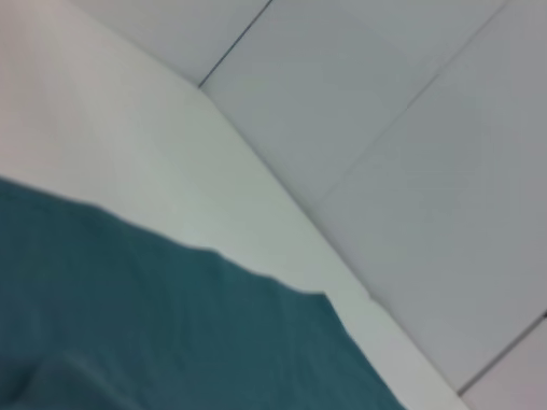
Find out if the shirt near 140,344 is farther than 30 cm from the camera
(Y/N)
Y
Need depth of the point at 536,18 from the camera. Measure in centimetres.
around 100.9 cm
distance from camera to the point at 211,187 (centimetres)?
around 82.6 cm
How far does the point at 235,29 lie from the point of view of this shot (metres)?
around 1.286 m
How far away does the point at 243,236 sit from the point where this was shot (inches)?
around 30.2 in
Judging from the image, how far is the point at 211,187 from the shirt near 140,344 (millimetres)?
around 434 mm
